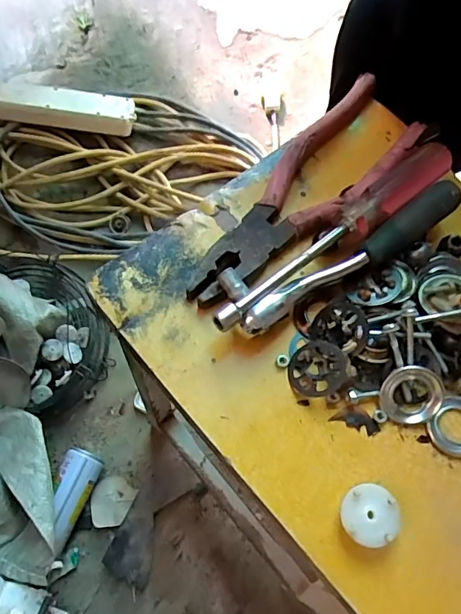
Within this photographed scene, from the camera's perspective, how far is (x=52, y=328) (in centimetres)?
63.9

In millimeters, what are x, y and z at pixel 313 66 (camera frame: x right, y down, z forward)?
(152, -450, 971)

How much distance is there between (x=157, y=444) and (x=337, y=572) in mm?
477

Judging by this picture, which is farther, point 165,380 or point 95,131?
point 95,131

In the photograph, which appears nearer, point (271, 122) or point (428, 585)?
point (428, 585)

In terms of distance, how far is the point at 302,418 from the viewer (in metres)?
0.259

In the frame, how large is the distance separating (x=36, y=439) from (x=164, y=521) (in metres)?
0.208

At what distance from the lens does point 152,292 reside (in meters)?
0.280

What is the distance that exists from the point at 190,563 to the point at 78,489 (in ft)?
0.598

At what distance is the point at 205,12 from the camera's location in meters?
0.995

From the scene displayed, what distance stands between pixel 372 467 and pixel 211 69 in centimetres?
88.0

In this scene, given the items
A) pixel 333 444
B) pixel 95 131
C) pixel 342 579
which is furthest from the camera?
pixel 95 131

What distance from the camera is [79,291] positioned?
0.718m

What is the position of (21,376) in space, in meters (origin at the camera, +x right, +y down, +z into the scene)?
(-0.265, 0.088, 0.576)

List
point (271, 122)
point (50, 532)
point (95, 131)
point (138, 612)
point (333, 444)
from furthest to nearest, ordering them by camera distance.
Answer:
point (271, 122)
point (95, 131)
point (138, 612)
point (50, 532)
point (333, 444)

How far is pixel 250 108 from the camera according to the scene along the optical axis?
932 mm

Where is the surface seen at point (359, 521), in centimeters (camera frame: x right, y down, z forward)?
(6.3, 10.6, 22.8)

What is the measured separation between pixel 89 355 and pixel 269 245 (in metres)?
0.455

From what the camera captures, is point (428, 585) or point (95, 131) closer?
point (428, 585)

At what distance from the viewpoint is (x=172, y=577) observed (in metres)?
0.595

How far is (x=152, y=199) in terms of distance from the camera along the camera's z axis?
2.604 ft

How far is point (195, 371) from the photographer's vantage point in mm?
265

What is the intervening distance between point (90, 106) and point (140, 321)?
660mm
